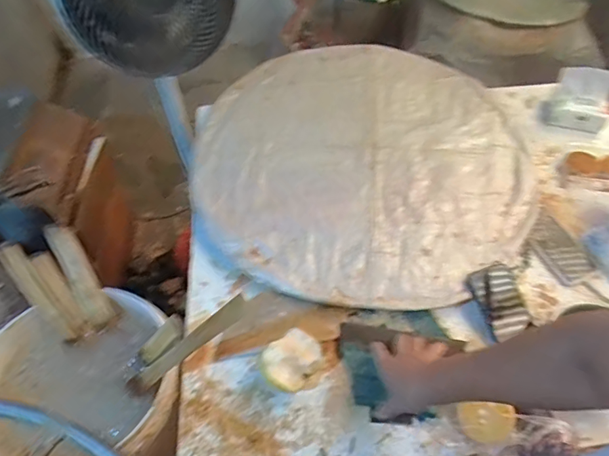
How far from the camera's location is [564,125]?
99.5 centimetres

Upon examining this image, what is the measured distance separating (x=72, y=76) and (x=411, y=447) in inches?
85.20

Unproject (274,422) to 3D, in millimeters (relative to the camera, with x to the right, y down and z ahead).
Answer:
(-41, 279, 673)

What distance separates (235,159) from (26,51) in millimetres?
1589

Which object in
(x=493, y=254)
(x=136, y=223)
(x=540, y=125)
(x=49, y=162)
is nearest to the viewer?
(x=493, y=254)

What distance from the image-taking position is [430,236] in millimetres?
803

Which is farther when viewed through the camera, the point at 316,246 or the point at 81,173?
the point at 81,173

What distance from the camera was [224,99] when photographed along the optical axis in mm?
1074

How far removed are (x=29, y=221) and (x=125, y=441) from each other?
1.992ft

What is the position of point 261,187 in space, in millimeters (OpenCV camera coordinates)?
(-79, -77, 880)

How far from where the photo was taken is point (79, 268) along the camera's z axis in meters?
0.772

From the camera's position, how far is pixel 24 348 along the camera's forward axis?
2.588 ft

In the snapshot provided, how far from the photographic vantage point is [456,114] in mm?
1007

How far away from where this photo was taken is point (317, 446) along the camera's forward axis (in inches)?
25.78

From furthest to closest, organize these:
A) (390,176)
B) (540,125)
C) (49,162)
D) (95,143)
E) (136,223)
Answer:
(136,223)
(95,143)
(49,162)
(540,125)
(390,176)

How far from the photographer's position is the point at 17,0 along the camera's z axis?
1905 mm

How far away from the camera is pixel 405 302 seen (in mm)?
754

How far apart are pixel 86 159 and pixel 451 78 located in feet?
3.164

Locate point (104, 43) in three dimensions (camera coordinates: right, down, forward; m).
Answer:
(-0.331, -0.309, 0.809)

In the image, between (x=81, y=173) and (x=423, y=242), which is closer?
(x=423, y=242)

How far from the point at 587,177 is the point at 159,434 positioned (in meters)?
0.892

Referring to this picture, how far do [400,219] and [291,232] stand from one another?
19.9cm
